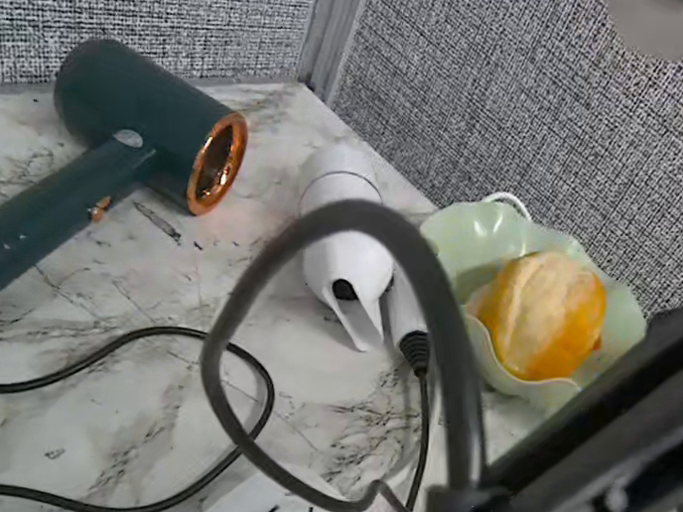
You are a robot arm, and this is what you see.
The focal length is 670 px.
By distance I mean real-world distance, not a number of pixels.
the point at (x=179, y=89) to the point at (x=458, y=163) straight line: 340 mm
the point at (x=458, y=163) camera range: 752 mm
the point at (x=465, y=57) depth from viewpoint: 724 mm
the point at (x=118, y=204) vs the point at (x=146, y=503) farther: The point at (x=118, y=204)
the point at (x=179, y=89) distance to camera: 510 mm
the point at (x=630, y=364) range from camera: 87 mm
